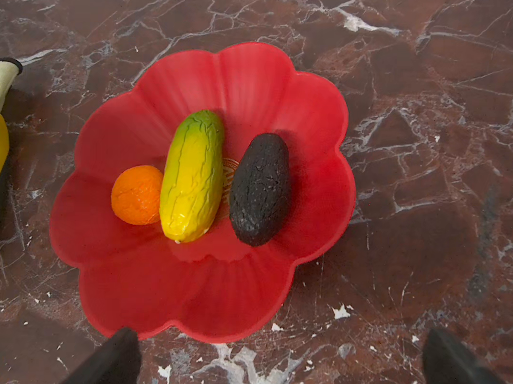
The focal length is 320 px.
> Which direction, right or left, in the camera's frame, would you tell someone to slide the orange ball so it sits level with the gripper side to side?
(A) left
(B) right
B
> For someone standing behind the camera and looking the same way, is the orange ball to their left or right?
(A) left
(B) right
A
